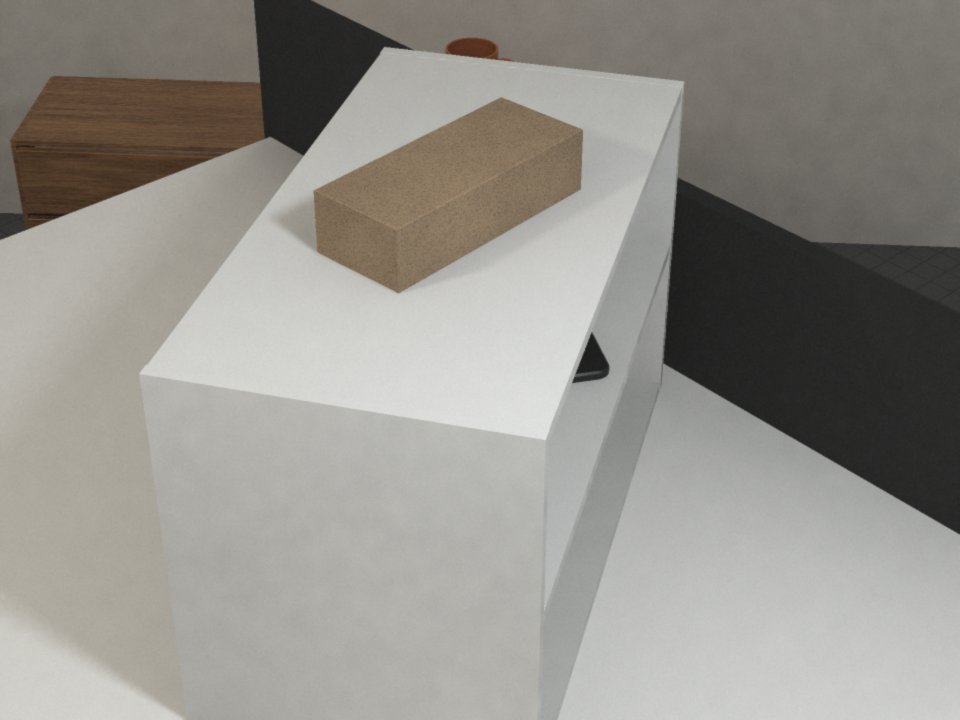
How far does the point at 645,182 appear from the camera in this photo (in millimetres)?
1229

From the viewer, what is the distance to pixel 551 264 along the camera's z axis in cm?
113.4

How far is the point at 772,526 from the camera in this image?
4.506 ft

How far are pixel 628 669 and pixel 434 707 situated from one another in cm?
18.1

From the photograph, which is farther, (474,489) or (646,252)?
(646,252)

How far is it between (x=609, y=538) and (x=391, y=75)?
1.347 feet

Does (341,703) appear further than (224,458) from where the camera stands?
Yes

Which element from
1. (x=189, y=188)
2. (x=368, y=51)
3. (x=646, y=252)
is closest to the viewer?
(x=646, y=252)

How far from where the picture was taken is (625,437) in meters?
1.454

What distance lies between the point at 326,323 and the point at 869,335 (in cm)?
49.5

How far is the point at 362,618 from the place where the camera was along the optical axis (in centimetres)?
109.6

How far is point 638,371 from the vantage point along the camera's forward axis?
1519 mm

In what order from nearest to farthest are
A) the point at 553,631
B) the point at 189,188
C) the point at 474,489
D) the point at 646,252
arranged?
the point at 474,489
the point at 553,631
the point at 646,252
the point at 189,188

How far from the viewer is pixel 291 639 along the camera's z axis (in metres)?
1.124

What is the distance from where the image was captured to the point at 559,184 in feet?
3.915

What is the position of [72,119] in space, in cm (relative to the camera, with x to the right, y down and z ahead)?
(-58.3, -34.4, 243.4)

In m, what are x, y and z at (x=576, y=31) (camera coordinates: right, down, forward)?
(0.172, -0.585, 3.028)

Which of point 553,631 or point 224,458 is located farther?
point 553,631

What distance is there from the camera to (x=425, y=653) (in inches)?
43.25

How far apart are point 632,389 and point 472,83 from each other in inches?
12.70

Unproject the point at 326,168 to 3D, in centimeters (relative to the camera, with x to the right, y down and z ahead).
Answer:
(-11.2, -14.0, 124.3)

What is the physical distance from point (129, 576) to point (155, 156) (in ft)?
3.771

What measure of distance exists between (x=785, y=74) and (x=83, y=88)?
1.257 meters
